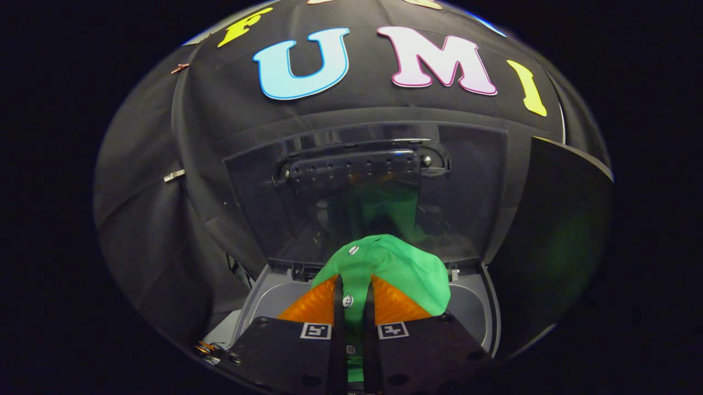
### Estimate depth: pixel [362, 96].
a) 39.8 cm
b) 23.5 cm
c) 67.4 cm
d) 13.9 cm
a

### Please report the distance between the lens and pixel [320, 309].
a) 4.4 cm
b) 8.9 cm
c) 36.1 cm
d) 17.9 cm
b

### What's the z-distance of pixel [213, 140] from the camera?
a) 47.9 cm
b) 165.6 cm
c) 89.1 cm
a

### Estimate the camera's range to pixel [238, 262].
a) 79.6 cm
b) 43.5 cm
a

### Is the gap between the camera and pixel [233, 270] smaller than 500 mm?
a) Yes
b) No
b

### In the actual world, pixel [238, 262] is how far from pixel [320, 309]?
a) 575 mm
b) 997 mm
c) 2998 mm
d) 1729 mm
b

